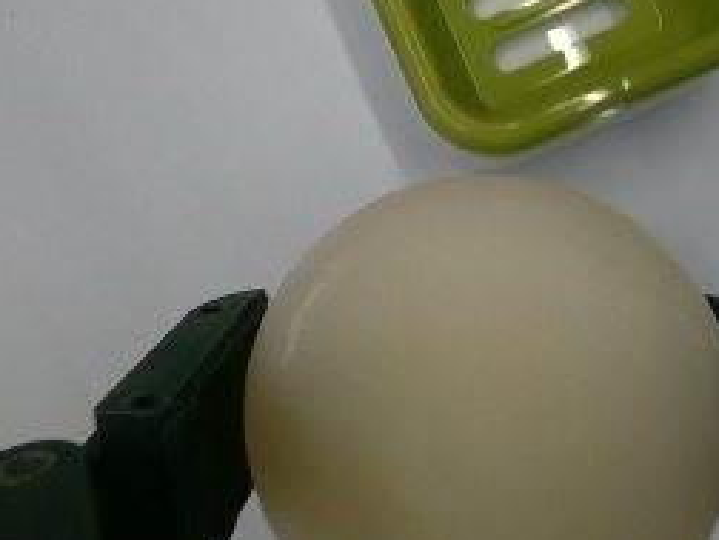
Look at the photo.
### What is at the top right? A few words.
a green slotted tray, like a soap dish

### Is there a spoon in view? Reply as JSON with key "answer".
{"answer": "no"}

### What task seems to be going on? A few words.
gripping a round object

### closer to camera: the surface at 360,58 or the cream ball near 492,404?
the cream ball near 492,404

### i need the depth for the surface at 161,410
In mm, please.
68 mm

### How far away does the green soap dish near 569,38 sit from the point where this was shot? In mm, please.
178 mm

